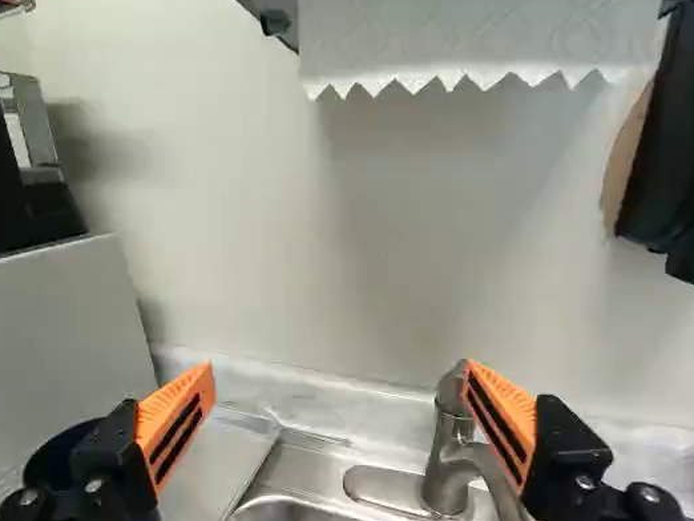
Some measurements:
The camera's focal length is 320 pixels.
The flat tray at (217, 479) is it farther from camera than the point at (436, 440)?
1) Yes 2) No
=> 1
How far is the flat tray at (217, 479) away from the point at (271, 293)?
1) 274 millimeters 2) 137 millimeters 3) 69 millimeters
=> 1
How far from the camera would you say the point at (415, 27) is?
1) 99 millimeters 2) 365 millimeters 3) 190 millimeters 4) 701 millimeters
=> 3
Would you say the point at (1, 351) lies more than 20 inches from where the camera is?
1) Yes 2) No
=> 2
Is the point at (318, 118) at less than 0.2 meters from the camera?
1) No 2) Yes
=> 1
